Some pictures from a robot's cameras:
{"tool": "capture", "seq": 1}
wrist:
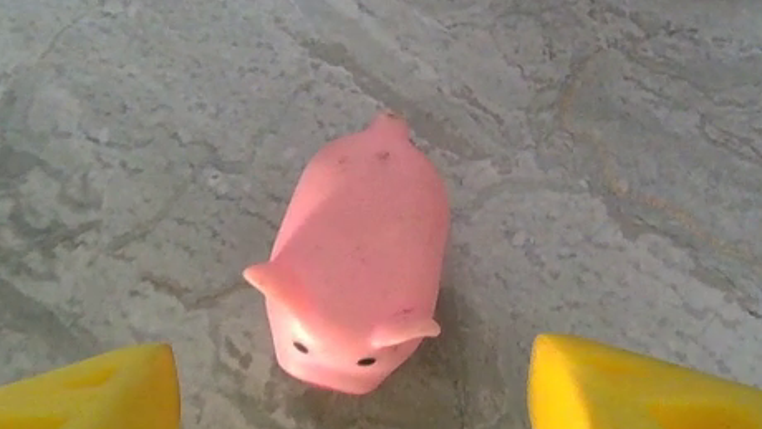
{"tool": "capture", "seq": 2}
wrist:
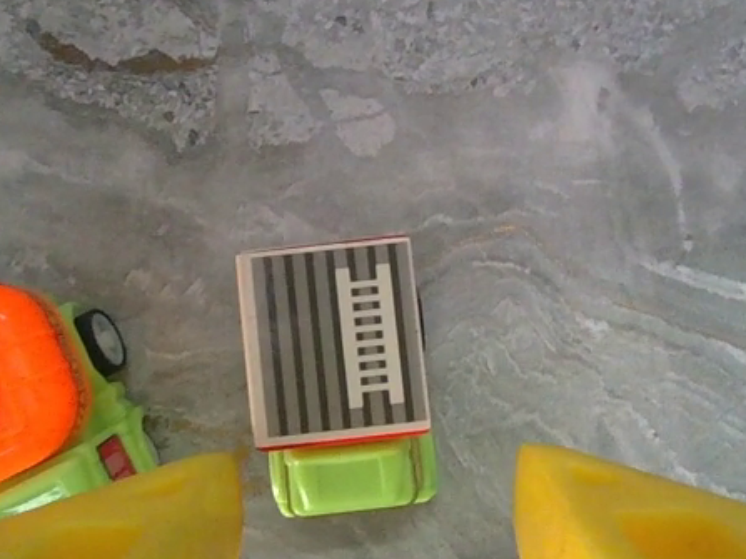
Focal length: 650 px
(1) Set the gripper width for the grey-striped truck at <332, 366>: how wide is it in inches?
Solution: 1.0
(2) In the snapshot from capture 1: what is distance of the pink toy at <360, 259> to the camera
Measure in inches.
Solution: 4.2
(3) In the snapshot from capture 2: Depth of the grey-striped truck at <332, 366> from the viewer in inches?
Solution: 3.7
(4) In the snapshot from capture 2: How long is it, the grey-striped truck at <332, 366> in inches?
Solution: 1.7
